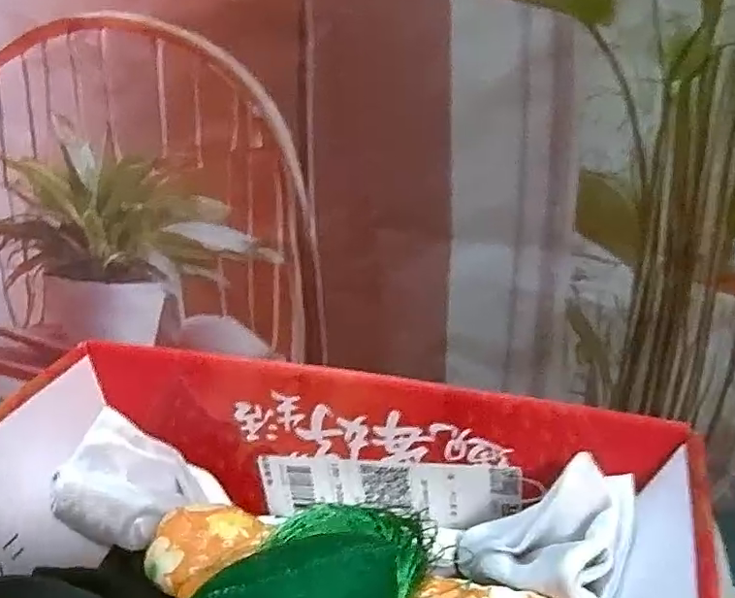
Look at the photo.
<question>what depth is point [480, 115] at
(A) 0.519 m
(B) 2.410 m
(C) 1.444 m
(D) 0.865 m</question>
<answer>(A) 0.519 m</answer>
<question>Distance of point [134, 199] from the lens?
(A) 0.632 m
(B) 0.363 m</question>
<answer>(A) 0.632 m</answer>
<question>For this image, is point [232, 288] less than 1 m away from the camera?
(A) Yes
(B) No</question>
<answer>(A) Yes</answer>
<question>From where the camera stands, is point [504, 298] or point [341, 417] closer?
(A) point [341, 417]
(B) point [504, 298]</question>
<answer>(A) point [341, 417]</answer>
<question>Guess how far point [537, 297] is from the lens.
(A) 0.558 m
(B) 0.268 m</question>
<answer>(A) 0.558 m</answer>
